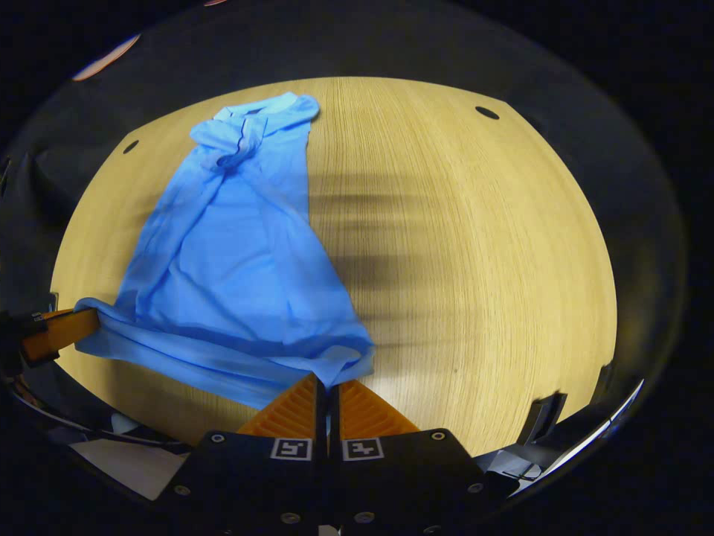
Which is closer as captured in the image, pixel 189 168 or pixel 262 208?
pixel 262 208

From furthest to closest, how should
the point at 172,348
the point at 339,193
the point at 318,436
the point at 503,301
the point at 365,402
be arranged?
the point at 339,193 → the point at 503,301 → the point at 172,348 → the point at 365,402 → the point at 318,436

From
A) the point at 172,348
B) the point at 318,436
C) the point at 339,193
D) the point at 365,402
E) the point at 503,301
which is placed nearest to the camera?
the point at 318,436

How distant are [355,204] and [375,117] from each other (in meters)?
0.203

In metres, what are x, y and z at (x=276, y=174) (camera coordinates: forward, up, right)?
(0.238, 0.121, -0.087)

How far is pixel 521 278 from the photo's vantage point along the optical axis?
206 millimetres

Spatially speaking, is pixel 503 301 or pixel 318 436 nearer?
pixel 318 436

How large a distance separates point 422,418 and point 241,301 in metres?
0.199

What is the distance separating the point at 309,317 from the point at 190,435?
0.201m

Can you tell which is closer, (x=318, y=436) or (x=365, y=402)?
(x=318, y=436)

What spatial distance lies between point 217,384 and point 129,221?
0.304 m

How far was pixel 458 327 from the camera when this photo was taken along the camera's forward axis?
191 mm

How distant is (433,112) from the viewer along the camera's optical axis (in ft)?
1.011

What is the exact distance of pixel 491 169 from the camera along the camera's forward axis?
259mm

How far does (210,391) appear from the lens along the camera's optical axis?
0.484 feet

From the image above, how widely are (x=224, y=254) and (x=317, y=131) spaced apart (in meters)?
0.232

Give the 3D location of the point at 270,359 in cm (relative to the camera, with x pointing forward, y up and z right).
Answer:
(15.6, -7.8, -6.2)

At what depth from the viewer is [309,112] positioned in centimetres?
26.7

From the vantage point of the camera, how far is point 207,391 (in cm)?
14.8

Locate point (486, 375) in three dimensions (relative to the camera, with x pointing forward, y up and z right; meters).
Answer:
(0.175, -0.109, 0.124)

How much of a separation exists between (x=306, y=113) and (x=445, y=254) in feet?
0.927

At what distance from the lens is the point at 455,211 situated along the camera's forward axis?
9.10 inches

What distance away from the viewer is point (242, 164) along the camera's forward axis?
9.22 inches
